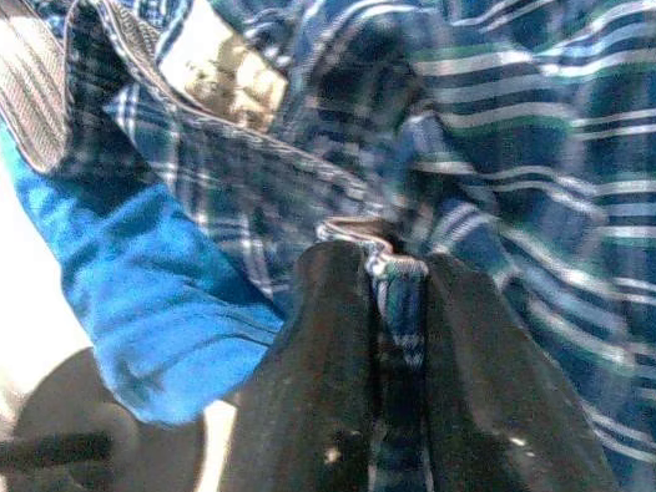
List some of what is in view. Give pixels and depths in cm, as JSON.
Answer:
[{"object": "plain blue cloth", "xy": [154, 279], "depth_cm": 15.9}]

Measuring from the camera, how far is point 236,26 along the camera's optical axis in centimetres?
12.8

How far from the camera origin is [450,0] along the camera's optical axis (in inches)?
4.96

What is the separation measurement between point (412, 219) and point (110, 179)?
0.382ft

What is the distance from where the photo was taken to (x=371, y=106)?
115 millimetres

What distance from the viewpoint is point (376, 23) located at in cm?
10.4

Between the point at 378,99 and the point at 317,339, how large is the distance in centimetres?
6.6

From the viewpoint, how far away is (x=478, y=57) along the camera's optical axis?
0.334 ft

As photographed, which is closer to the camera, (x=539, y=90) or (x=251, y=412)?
(x=251, y=412)

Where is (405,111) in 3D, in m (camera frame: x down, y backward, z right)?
(-0.030, -0.111, 0.017)

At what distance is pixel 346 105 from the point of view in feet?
0.382

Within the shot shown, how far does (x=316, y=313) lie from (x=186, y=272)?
0.097 m

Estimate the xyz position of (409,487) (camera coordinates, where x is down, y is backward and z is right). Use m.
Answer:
(0.039, -0.082, 0.013)

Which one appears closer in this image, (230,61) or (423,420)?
(423,420)

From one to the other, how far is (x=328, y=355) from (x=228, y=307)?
8.9 cm

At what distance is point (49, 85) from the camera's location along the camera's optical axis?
182 mm

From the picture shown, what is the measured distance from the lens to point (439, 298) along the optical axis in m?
0.078
